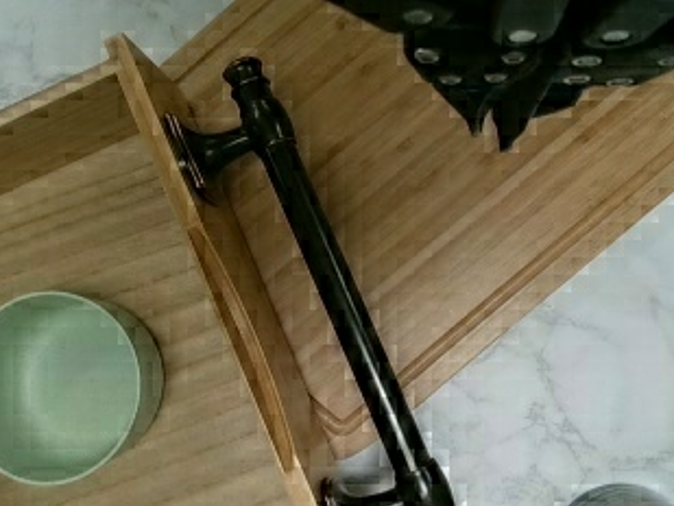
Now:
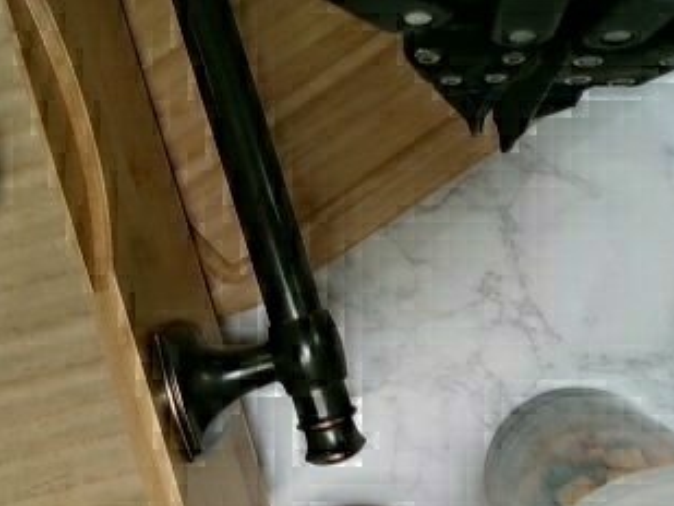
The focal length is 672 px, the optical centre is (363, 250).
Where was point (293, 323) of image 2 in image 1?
[414, 474]
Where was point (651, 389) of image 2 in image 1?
[667, 479]
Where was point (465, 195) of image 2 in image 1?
[508, 346]
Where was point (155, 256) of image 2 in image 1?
[305, 431]
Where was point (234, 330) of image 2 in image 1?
[345, 470]
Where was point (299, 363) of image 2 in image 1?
[423, 501]
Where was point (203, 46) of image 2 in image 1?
[330, 285]
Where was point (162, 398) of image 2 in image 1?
out of view
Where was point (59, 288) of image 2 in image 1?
[218, 455]
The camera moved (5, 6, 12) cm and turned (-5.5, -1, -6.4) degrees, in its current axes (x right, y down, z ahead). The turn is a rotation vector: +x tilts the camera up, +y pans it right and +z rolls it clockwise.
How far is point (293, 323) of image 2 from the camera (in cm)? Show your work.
In image 1: (414, 474)
Lens distortion: small
Corrected for the turn = (414, 474) rotated by (5.5, 1, 6.4) degrees = (403, 409)
Parallax in x = 403 - 293 = 110 px
Pixels from centre = 403 - 363 = 40 px
Depth = (focal length * move right - pixels from centre * move ahead) / parallax = (672 * 5 - 40 * 12) / 110 = (3360 - 480) / 110 = 2880 / 110 = 26.2 cm
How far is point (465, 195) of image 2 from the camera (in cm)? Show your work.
In image 1: (508, 346)
Lens distortion: small
Corrected for the turn = (508, 346) rotated by (5.5, 1, 6.4) degrees = (511, 297)
Parallax in y = 297 - 195 = 102 px
Pixels from centre = 297 - 250 = 47 px
Depth = (focal length * move down - pixels from centre * move ahead) / parallax = (672 * 6 - 47 * 12) / 102 = (4032 - 564) / 102 = 3468 / 102 = 34.0 cm
